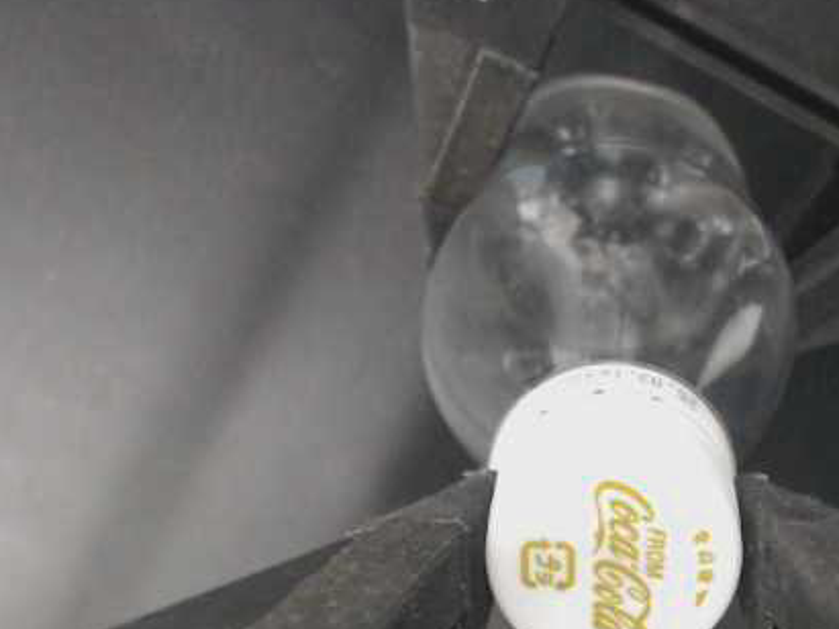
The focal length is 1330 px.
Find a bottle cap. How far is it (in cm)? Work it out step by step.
Position in the image: (611, 523)
Opposite edges: (490, 517), (737, 517)
Size in the image = 737 - 490 = 247 px
True size: about 2.8 cm
Distance from the camera = focal length * true size / size in the image = 1330 * 2.8 / 247 = 15.1 cm
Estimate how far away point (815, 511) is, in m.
0.135
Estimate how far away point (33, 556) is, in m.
0.386
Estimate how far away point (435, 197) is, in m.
0.260
